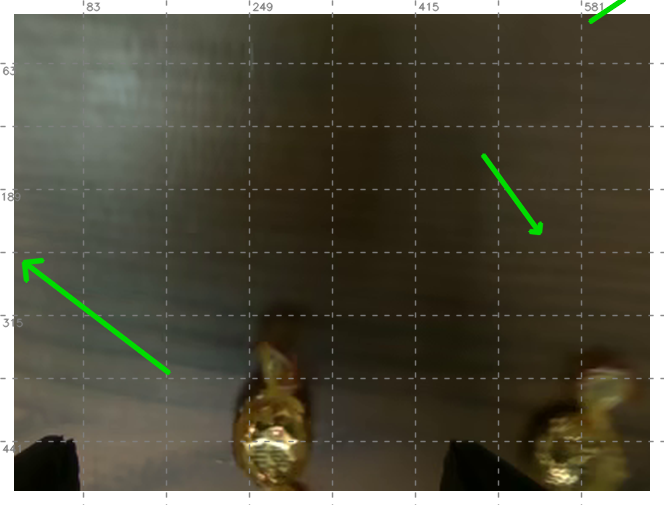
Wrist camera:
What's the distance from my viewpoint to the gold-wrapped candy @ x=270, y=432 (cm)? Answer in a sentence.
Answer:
By my estimate, the gold-wrapped candy @ x=270, y=432 is 13.4 cm from the camera.
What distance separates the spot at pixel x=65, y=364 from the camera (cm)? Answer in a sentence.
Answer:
The camera is separated from the spot at pixel x=65, y=364 by 13.7 cm.
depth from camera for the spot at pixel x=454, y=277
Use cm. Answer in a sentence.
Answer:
Measured from the camera, the spot at pixel x=454, y=277 is 14.3 cm away.
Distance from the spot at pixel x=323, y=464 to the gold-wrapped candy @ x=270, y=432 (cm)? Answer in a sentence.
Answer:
Measured point to point, the gold-wrapped candy @ x=270, y=432 and the spot at pixel x=323, y=464 are 2.6 cm apart.
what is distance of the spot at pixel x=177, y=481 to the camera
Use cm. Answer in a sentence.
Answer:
By my estimate, the spot at pixel x=177, y=481 is 14.9 cm from the camera.
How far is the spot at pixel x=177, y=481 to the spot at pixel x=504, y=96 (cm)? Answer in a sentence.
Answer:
The direct distance between the spot at pixel x=177, y=481 and the spot at pixel x=504, y=96 works out to 13.0 cm.
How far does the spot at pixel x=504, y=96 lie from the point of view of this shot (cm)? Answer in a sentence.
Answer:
The spot at pixel x=504, y=96 lies at roughly 13.4 cm from the camera.
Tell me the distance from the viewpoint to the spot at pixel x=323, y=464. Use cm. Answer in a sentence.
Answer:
The camera's distance to the spot at pixel x=323, y=464 comes out to 15.2 cm.
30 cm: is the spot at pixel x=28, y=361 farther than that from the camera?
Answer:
no
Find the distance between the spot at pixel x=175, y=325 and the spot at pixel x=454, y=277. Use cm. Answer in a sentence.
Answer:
The spot at pixel x=175, y=325 and the spot at pixel x=454, y=277 sit about 7.1 cm from each other.
